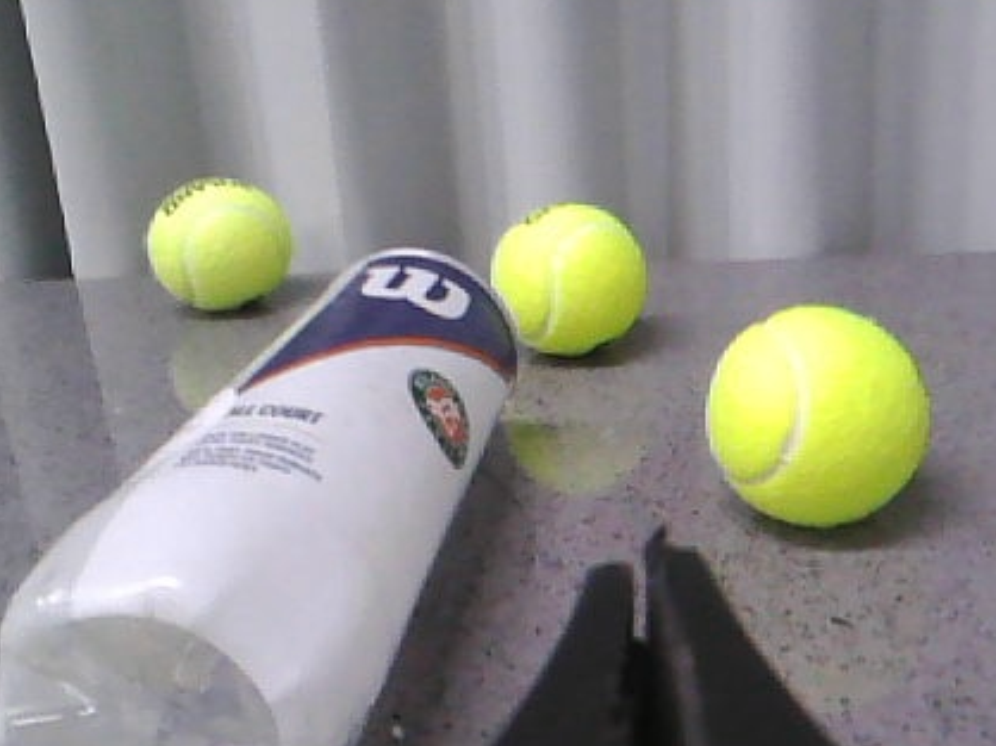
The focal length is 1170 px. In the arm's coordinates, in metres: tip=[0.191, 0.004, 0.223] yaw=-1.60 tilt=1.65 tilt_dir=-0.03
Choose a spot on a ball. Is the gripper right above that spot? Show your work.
Ball: at (565, 275)
Where the gripper would land: below the picture
Offset right in the picture ≈ -0.036 m
Offset up in the picture ≈ 0.369 m
Picture right, in the arm's axes = (cos(yaw), sin(yaw)) = (cos(-1.60), sin(-1.60)) = (-0.029, -1.000)
Picture up, in the arm's axes = (-sin(yaw), cos(yaw)) = (1.000, -0.029)
Move = offset right * picture right + offset up * picture up = -0.036 * (-0.029, -1.000) + 0.369 * (1.000, -0.029) = (0.370, 0.025) m
New position = tip + move = (0.191, 0.004) + (0.370, 0.025) = (0.561, 0.029) m
Distance to move = sqrt(0.370^2 + 0.025^2) = 0.371 m
Lined up (within 0.02 m)? 0.371 >= 0.02, so no
